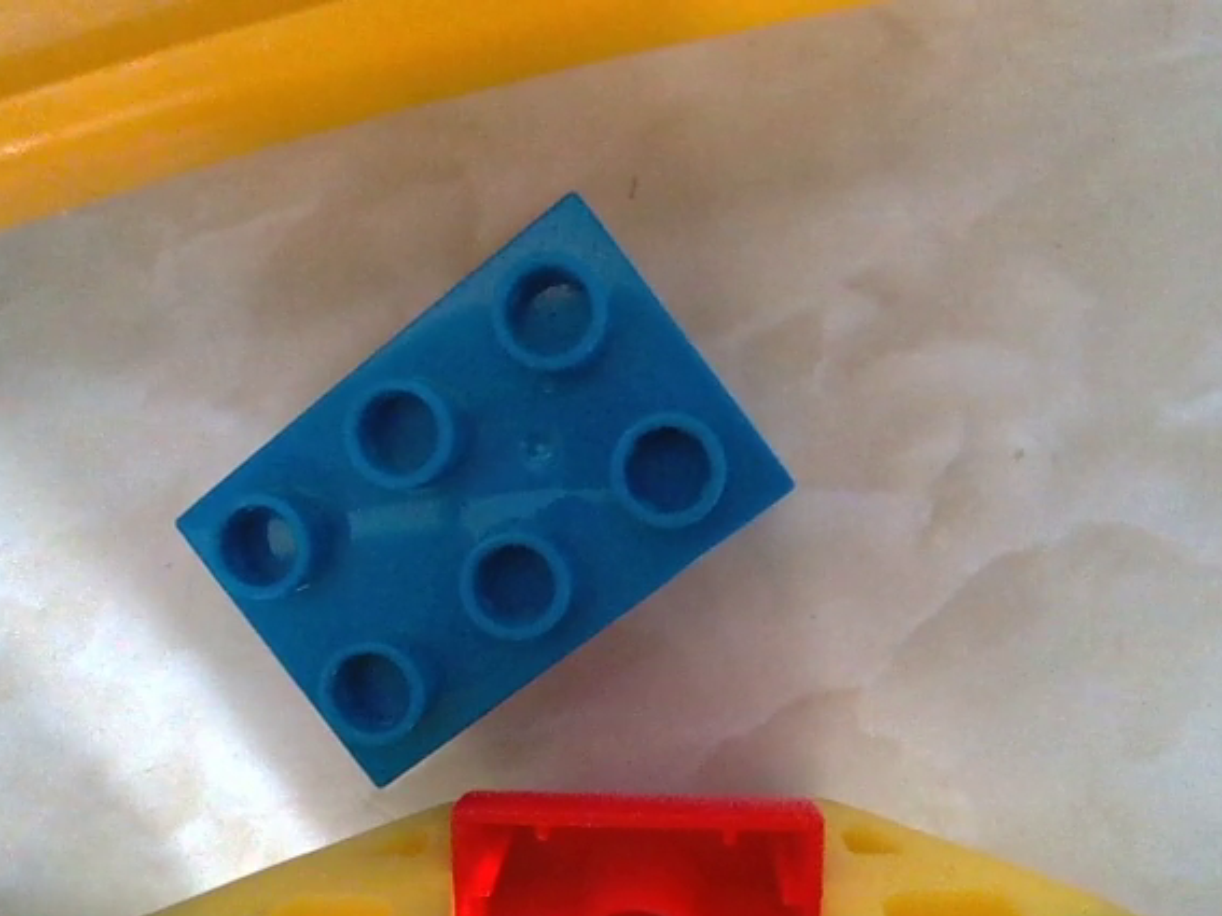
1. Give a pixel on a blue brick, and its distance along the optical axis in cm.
483,486, 7.4 cm
